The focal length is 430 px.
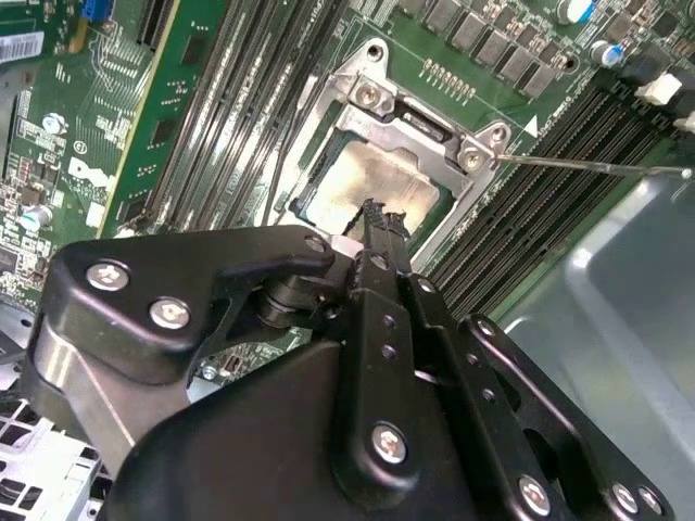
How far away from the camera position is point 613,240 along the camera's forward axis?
180mm

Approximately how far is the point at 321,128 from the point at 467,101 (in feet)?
0.178

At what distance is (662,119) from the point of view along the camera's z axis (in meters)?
0.147

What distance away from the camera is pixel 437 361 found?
0.313 ft

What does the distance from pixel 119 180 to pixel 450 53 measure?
0.120m

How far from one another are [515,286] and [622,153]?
70 mm

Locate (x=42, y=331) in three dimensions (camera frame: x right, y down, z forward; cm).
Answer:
(-4.9, 1.2, 6.9)

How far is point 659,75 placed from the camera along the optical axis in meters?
0.137

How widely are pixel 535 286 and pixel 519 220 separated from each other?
0.123 ft

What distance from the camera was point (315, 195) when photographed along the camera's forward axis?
0.562 ft

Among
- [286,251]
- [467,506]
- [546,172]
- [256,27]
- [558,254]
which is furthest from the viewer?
[558,254]

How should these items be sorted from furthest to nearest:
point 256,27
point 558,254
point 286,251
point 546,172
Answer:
point 558,254 > point 546,172 > point 256,27 > point 286,251

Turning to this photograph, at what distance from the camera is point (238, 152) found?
167 millimetres

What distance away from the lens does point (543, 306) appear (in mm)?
194

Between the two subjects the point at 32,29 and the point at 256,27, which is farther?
the point at 256,27

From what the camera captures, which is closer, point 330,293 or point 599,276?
point 330,293

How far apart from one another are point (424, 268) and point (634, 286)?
0.267 feet

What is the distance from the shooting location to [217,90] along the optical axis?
0.154 m

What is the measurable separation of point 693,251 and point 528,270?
0.203 ft

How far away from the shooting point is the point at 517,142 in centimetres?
16.6

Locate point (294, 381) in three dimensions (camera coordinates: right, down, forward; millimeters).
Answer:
(-9, 21, 73)

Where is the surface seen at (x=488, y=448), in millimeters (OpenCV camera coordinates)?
(23, 31, 70)

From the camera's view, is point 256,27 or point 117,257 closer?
point 117,257
